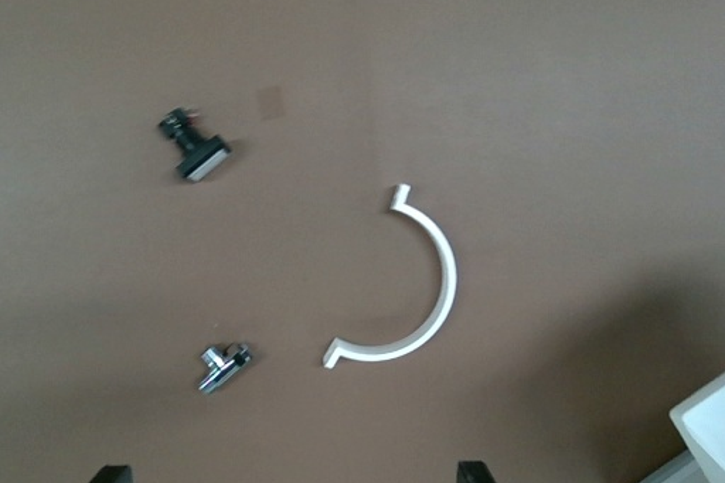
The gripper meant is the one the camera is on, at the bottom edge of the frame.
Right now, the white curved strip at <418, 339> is 39.4 centimeters from the gripper tips.
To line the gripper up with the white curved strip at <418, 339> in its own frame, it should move 9.5 centimeters right and 4.2 centimeters down.
